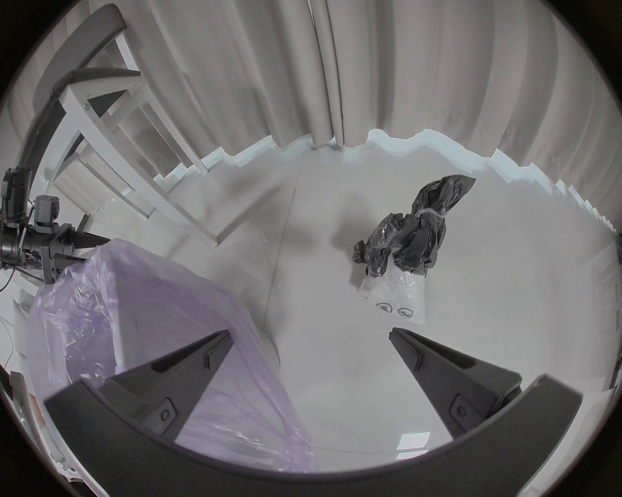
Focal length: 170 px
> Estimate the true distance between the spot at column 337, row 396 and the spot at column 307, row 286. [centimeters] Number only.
18.5
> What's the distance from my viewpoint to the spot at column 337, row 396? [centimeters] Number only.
19.8
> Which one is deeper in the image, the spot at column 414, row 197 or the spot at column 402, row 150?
spot at column 402, row 150
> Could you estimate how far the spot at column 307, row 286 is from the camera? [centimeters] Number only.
28.8
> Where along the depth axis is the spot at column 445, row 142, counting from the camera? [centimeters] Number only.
37.9
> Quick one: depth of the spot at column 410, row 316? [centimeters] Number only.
20.3
